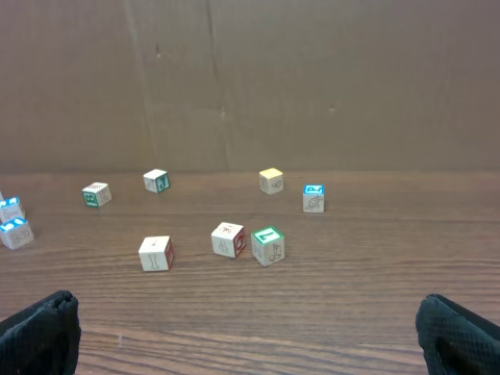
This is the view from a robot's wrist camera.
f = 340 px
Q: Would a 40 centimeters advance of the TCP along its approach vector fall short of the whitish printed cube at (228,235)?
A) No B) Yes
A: A
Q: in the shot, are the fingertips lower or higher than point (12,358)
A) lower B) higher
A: B
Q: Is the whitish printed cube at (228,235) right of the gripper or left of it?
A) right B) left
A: B
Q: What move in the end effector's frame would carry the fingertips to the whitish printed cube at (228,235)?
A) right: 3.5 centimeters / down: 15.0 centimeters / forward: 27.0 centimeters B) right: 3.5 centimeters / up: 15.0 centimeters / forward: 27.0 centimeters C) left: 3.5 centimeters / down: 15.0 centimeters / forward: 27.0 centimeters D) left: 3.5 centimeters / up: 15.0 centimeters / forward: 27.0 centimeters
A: C
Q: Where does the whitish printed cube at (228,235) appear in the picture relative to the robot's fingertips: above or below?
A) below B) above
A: B
